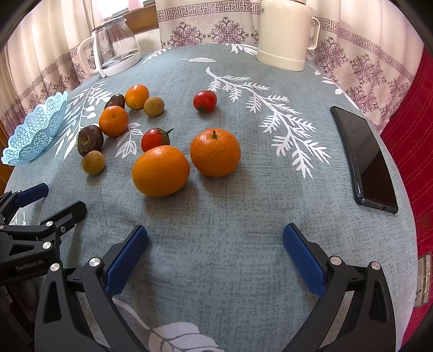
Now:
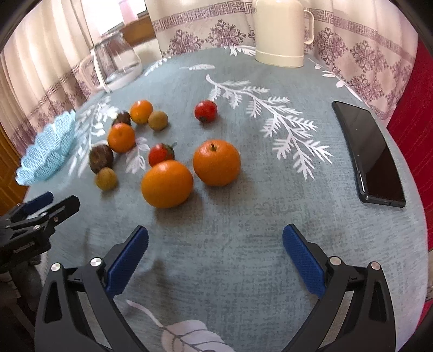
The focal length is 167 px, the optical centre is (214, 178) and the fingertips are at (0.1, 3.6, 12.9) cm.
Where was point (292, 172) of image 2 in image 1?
[291, 170]
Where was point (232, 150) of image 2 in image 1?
[234, 140]
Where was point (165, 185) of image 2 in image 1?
[159, 171]
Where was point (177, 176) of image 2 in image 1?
[173, 162]
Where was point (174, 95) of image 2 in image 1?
[172, 84]
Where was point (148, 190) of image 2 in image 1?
[139, 176]
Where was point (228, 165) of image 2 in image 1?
[228, 155]
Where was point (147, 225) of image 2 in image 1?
[136, 216]
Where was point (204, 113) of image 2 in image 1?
[203, 103]
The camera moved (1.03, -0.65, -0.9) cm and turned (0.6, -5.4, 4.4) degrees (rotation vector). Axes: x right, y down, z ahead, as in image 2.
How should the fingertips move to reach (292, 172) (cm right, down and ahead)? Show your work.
Same point in image 1: (291, 170)
Lens distortion: small
With the camera's turn undone = (291, 170) rotated by (-0.6, 5.4, -4.4) degrees = (310, 165)
Disparity in x = 310 - 292 = 18 px
Pixels from centre = 310 - 214 = 96 px
Depth = (focal length * move right - pixels from centre * move ahead) / disparity = (167 * 1.03 - 96 * (-0.9)) / 18 = (172.01 - (-86.4)) / 18 = 258.41 / 18 = 14.4 cm
Right of the camera: about 7.3 cm
Down from the camera: about -0.6 cm
From the fingertips = (right, down, depth) - fingertips = (7.3, -0.6, 14.4) - (0.1, 3.6, 12.9) = (7.2, -4.2, 1.5) cm
Would the fingertips close on that exact spot? no
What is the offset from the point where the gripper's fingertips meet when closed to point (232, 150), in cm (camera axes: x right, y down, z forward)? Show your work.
Same point in image 1: (234, 140)
Lens distortion: small
With the camera's turn undone = (234, 140) rotated by (-0.6, 5.4, -4.4) degrees = (247, 139)
Disparity in x = 247 - 232 = 15 px
Pixels from centre = 247 - 214 = 33 px
Depth = (focal length * move right - pixels from centre * move ahead) / disparity = (167 * 1.03 - 33 * (-0.9)) / 15 = (172.01 - (-29.7)) / 15 = 201.71 / 15 = 13.4 cm
Right of the camera = (x - centre x) * depth / focal length = (232 - 214) * 13.4 / 167 = 1.4 cm
Down from the camera = (y - centre y) * depth / focal length = (150 - 178) * 13.4 / 167 = -2.2 cm
From the fingertips = (right, down, depth) - fingertips = (1.4, -2.2, 13.4) - (0.1, 3.6, 12.9) = (1.3, -5.8, 0.5) cm
Would the fingertips close on that exact spot? no
